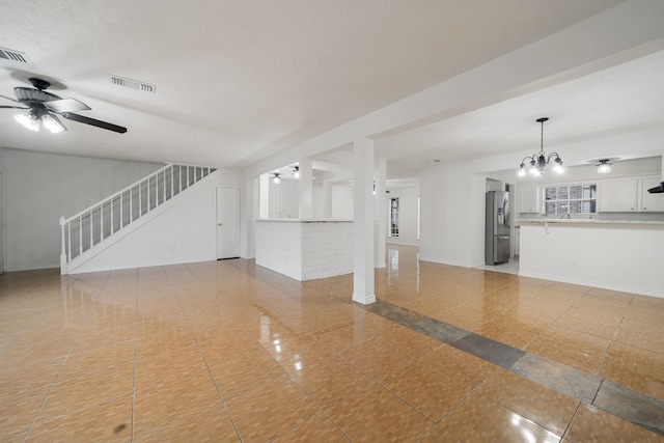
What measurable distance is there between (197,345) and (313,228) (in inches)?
118

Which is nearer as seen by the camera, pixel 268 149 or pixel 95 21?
pixel 95 21

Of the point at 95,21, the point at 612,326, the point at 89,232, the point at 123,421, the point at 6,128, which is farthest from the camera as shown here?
the point at 89,232

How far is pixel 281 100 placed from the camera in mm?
3213

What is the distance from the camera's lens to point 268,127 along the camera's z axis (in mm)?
4184

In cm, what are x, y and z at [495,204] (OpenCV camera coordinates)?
(427, -43, 673)

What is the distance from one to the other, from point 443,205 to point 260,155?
199 inches

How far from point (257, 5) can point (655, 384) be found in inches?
158

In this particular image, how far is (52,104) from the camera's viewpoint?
8.98ft

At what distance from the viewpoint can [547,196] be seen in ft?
24.8

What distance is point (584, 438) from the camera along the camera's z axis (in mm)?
1471

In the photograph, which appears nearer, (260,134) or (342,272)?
(260,134)

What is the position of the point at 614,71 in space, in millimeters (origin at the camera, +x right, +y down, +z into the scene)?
(2773, -1476, 2525)

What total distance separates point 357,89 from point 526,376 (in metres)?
3.12

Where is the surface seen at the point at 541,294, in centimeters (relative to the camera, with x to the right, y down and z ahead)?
(342, 119, 421)

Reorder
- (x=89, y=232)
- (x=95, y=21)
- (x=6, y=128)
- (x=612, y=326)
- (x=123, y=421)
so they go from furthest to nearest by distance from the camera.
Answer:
(x=89, y=232) > (x=6, y=128) > (x=612, y=326) > (x=95, y=21) > (x=123, y=421)

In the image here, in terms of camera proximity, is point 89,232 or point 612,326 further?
point 89,232

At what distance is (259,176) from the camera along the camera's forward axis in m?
7.48

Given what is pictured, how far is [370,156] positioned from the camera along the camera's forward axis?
12.4 feet

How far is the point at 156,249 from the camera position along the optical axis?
21.9 feet

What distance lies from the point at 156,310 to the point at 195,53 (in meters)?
3.17

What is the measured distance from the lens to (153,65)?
2.45 metres

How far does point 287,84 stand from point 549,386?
357cm
